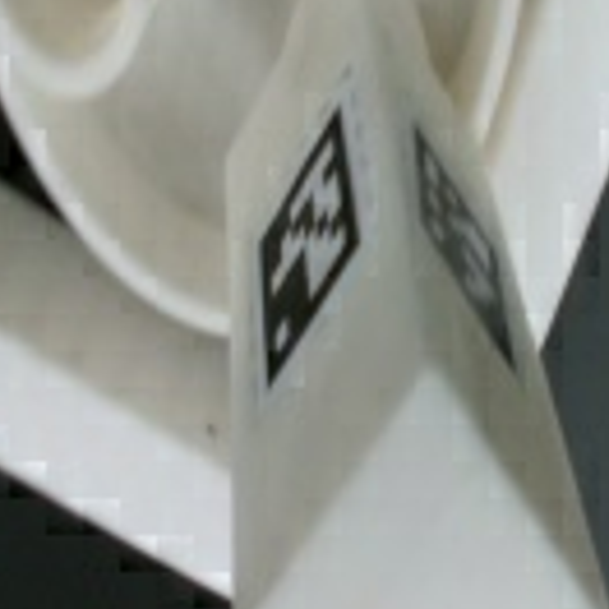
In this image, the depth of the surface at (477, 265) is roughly 4.3 in.
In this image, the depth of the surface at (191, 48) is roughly 6.2 in.
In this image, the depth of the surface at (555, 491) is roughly 3.7 in.
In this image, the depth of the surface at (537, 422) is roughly 3.9 in.
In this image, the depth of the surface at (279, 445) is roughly 3.9 in.
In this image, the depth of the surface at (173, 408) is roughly 6.4 in.
